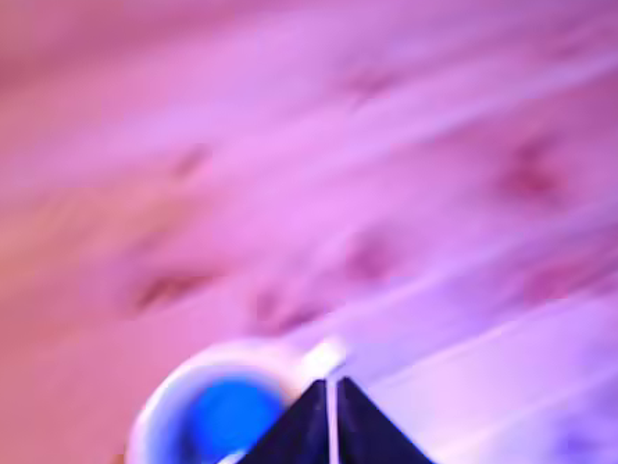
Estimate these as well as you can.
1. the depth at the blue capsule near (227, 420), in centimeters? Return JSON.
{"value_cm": 27.4}
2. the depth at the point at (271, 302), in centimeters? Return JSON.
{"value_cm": 37.3}
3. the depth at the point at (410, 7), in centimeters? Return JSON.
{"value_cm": 50.1}
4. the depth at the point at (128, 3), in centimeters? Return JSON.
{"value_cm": 49.1}
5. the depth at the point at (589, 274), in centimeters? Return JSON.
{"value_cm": 39.2}
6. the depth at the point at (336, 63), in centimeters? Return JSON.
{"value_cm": 47.0}
